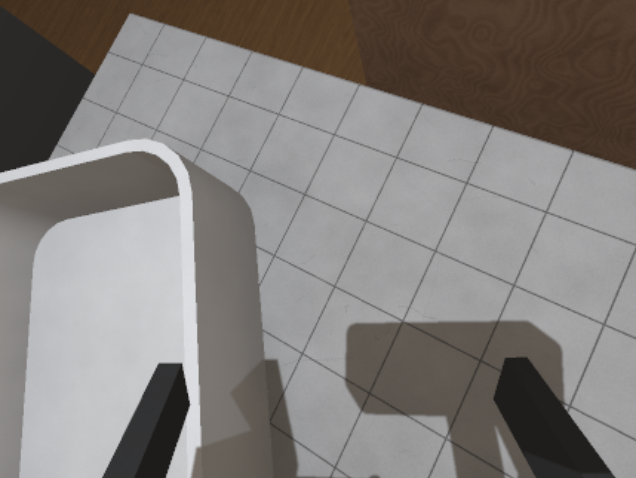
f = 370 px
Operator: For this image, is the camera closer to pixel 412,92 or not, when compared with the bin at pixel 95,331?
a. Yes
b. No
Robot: b
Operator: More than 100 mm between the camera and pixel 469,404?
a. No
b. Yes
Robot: b
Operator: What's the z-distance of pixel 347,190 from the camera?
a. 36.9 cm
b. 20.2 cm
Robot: b
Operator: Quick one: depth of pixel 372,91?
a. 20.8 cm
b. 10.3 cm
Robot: a
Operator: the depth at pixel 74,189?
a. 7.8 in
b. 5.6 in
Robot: a
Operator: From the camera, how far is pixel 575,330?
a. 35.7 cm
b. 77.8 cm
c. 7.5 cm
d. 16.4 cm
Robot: d
